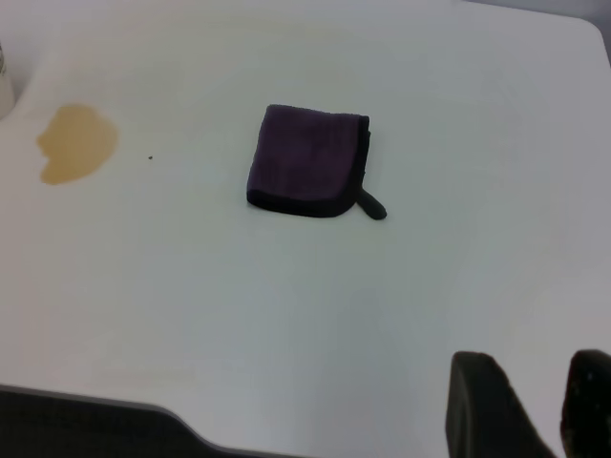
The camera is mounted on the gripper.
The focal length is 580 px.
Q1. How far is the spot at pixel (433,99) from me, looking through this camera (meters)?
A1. It's roughly 0.66 meters from the lens.

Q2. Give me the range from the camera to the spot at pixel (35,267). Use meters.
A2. Looks like 0.51 meters.

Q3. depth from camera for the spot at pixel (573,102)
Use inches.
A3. Looks like 27 inches.

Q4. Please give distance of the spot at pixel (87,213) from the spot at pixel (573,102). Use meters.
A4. Close to 0.55 meters.

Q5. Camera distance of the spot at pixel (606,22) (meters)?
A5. I'd say 0.76 meters.

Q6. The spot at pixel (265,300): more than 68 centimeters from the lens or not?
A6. no

